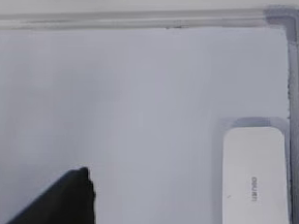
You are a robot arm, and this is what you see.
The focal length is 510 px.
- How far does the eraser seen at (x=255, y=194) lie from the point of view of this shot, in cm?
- 50.1 cm
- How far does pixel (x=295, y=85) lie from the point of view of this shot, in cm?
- 54.1 cm
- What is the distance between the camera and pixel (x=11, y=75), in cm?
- 64.6 cm
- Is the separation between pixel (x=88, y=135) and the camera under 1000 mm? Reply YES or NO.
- YES
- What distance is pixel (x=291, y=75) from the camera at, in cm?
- 54.7 cm
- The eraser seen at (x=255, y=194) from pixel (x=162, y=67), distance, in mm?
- 188 mm
